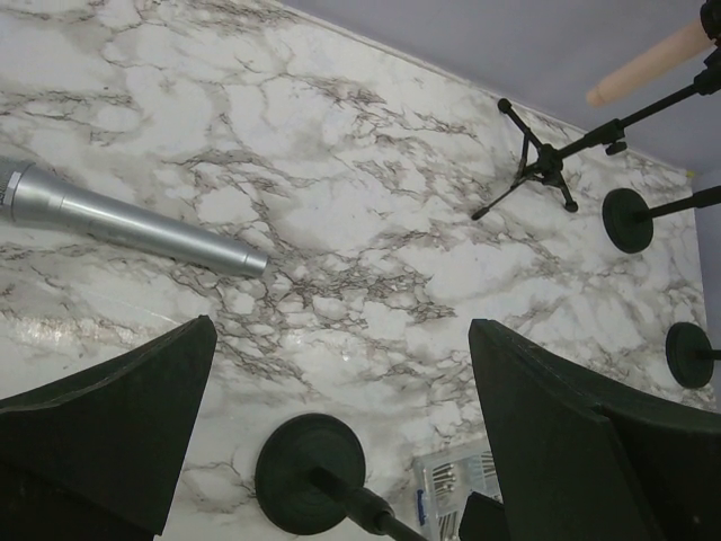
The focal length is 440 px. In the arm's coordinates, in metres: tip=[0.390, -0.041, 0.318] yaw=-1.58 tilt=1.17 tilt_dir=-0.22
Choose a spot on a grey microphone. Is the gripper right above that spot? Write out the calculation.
Grey microphone: pixel (34, 196)
Spot straight below the gripper: (215, 365)
Offset right in the image ~ -0.150 m
Offset up in the image ~ 0.122 m
Image right, in the arm's axes = (cos(yaw), sin(yaw)) = (cos(-1.58), sin(-1.58)) = (-0.009, -1.000)
Image up, in the arm's axes = (-sin(yaw), cos(yaw)) = (1.000, -0.009)
Move = offset right * image right + offset up * image up = -0.150 * (-0.009, -1.000) + 0.122 * (1.000, -0.009) = (0.123, 0.149) m
Target = tip + move = (0.390, -0.041) + (0.123, 0.149) = (0.513, 0.108) m
Distance to move = sqrt(0.123**2 + 0.149**2) = 0.193 m
Lined up (within 0.02 m)? 0.193 >= 0.02, so no
